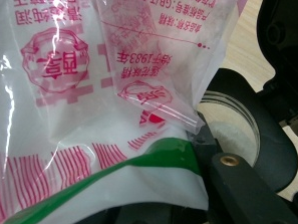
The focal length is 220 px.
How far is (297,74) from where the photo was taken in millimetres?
97

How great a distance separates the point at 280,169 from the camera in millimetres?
91

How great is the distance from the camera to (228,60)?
227 millimetres

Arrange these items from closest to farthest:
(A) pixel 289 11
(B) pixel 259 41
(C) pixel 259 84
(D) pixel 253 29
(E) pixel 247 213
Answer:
(E) pixel 247 213 < (A) pixel 289 11 < (B) pixel 259 41 < (C) pixel 259 84 < (D) pixel 253 29

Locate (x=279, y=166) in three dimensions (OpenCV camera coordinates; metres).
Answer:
(0.057, 0.024, 0.092)

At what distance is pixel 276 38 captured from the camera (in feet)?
0.334

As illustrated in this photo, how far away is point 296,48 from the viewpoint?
9.4 cm

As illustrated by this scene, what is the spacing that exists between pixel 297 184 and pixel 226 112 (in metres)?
0.095

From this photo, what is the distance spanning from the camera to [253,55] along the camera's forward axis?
8.62 inches

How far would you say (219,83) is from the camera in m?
0.111

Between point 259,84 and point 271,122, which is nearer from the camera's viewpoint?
point 271,122

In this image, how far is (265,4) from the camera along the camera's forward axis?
10.0 cm

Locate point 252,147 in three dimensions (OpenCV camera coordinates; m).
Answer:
(0.052, 0.018, 0.105)

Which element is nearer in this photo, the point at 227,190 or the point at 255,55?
the point at 227,190

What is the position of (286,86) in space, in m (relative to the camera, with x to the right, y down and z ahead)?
(0.068, -0.012, 0.104)

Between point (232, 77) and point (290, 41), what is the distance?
3.1 centimetres

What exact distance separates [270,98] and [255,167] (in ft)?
0.125

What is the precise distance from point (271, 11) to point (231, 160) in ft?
0.252

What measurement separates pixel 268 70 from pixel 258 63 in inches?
0.54

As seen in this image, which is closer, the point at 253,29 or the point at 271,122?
the point at 271,122

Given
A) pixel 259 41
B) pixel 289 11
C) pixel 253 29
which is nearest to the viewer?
pixel 289 11

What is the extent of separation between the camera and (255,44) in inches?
8.82

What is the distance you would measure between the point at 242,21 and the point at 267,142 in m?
0.196
